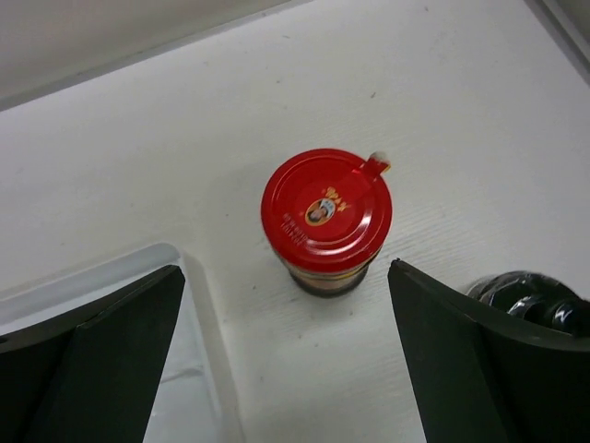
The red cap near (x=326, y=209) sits 1.7 in from the gripper's fingertips.
